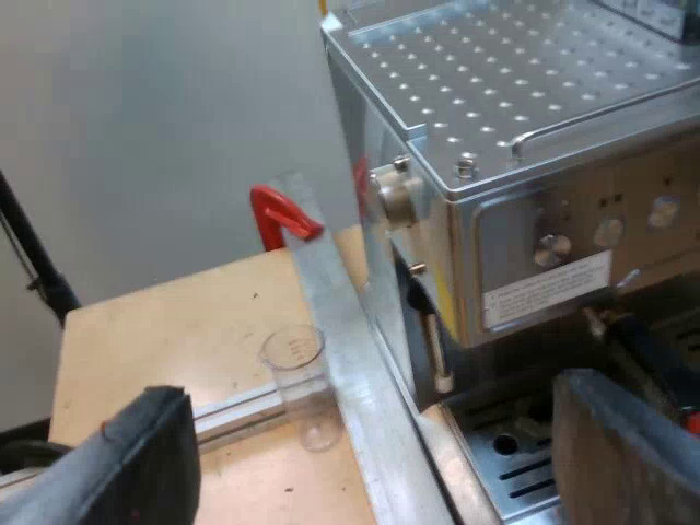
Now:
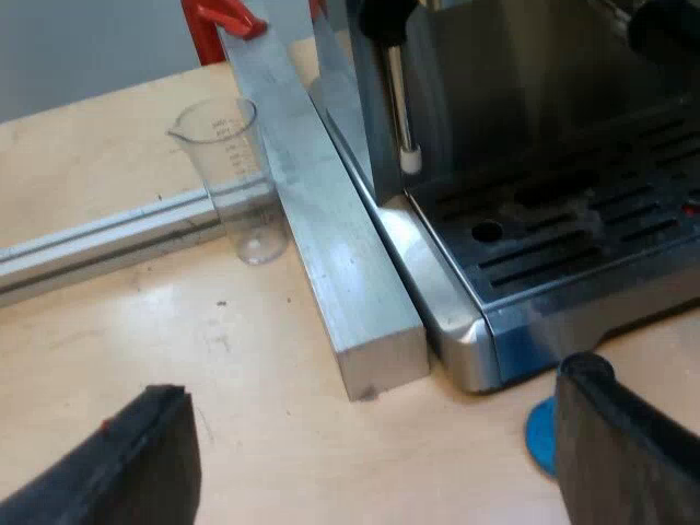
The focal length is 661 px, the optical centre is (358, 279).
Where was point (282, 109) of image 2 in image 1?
[337, 313]
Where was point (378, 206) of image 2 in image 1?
[420, 412]
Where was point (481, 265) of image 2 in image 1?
[501, 477]
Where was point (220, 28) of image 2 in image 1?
[284, 228]
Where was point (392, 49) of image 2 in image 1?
[430, 315]
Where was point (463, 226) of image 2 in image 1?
[486, 438]
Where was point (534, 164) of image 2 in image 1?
[544, 380]
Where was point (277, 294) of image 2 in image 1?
[335, 481]
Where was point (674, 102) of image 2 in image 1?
[659, 326]
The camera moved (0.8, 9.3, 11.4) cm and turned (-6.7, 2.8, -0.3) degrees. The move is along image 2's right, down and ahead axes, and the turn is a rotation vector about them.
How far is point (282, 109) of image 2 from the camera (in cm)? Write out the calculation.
In image 1: (337, 313)
Lens distortion: small
Corrected for the turn = (337, 313) rotated by (6.7, -2.8, 0.3) degrees = (305, 235)
Parallax in y = 235 − 109 = 126 px
Pixels from centre = 235 − 279 = -44 px
Depth = (focal length × move down − pixels from centre × move ahead) ÷ parallax = (661 × 9.3 − (-44) × 11.4) ÷ 126 = (6147.3 − (-501.6)) ÷ 126 = 6648.9 ÷ 126 = 52.8 cm
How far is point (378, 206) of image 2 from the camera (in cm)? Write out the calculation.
In image 1: (420, 412)
Lens distortion: small
Corrected for the turn = (420, 412) rotated by (6.7, -2.8, 0.3) degrees = (386, 333)
Parallax in y = 333 − 206 = 127 px
Pixels from centre = 333 − 279 = 54 px
Depth = (focal length × move down − pixels from centre × move ahead) ÷ parallax = (661 × 9.3 − 54 × 11.4) ÷ 127 = (6147.3 − 615.6) ÷ 127 = 5531.7 ÷ 127 = 43.6 cm
